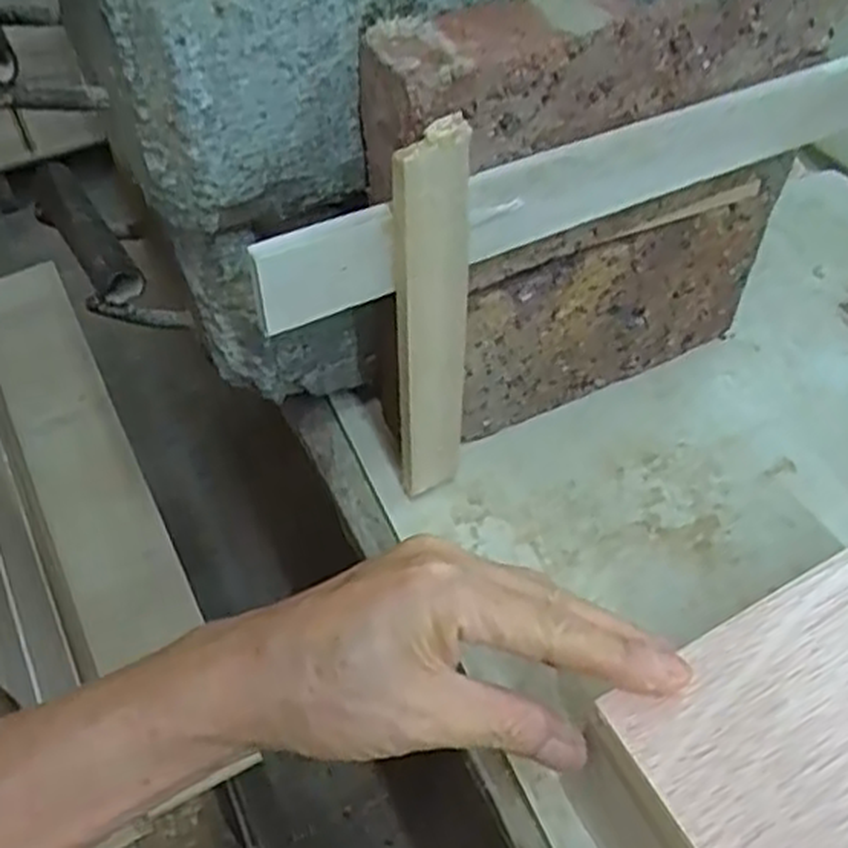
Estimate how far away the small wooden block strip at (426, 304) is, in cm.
35.3
